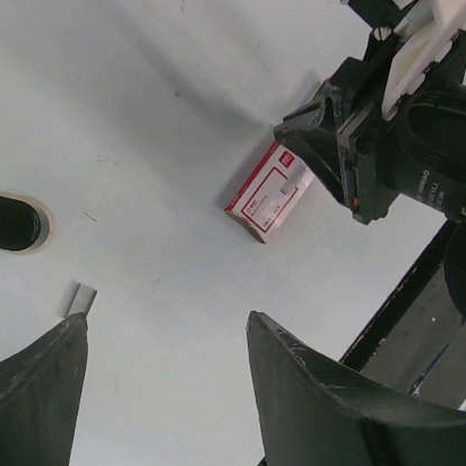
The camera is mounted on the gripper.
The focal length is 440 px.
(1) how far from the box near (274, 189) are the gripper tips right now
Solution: 20.3 cm
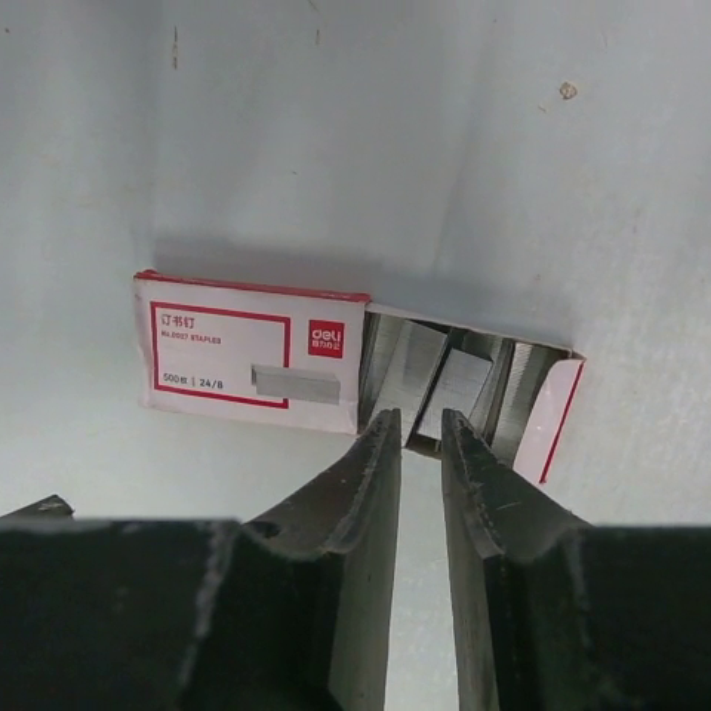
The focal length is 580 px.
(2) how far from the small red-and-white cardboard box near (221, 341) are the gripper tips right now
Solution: 6.2 cm
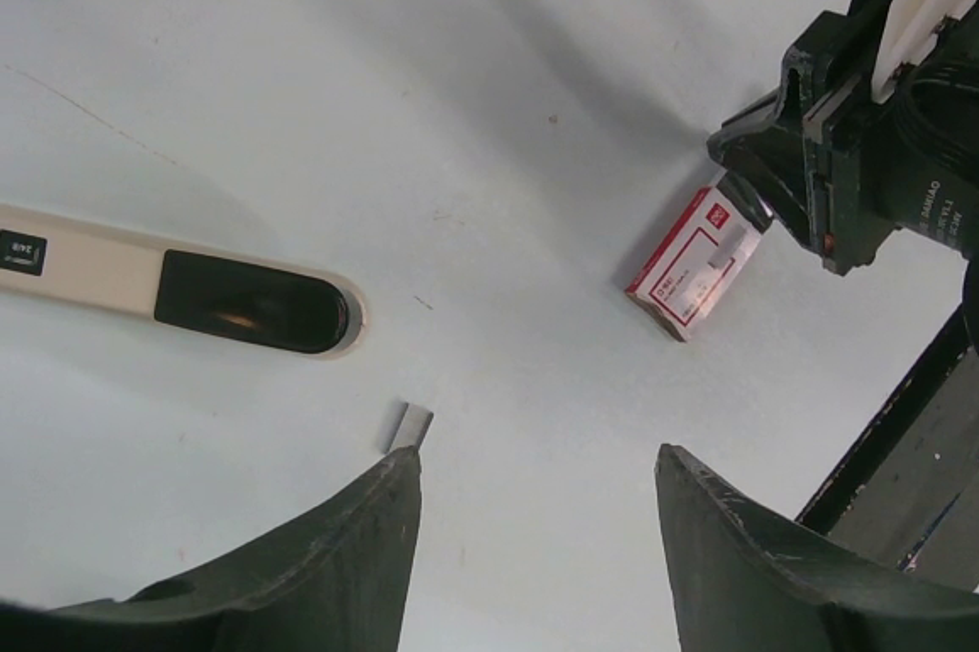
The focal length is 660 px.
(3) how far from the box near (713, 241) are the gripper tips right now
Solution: 21.1 cm
